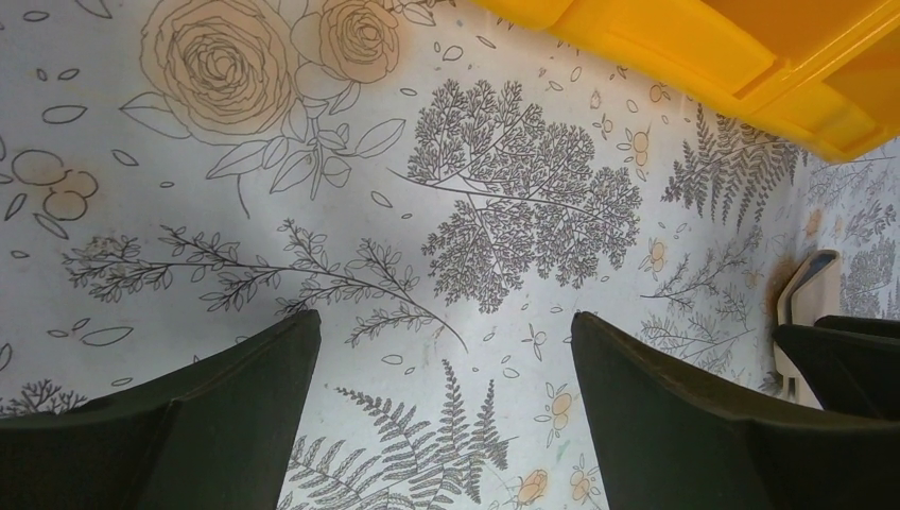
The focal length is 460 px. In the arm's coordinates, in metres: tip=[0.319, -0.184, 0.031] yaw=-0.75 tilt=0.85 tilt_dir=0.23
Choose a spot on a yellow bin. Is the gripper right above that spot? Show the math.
Yellow bin: at (789, 63)
Where the gripper would land: (412, 300)
Gap right in the picture ≈ 0.141 m
Gap up in the picture ≈ 0.091 m
Picture right, in the arm's axes = (cos(yaw), sin(yaw)) = (cos(-0.75), sin(-0.75)) = (0.732, -0.682)
Picture up, in the arm's axes = (-sin(yaw), cos(yaw)) = (0.682, 0.732)
Move = gap right × picture right + gap up × picture up = 0.141 × (0.732, -0.682) + 0.091 × (0.682, 0.732) = (0.165, -0.030) m
Goal = tip + move = (0.319, -0.184) + (0.165, -0.030) = (0.484, -0.214) m
Distance to move = √(0.165² + (-0.030)²) = 0.168 m
Lined up (within 0.02 m)? 0.168 ≥ 0.02, so no
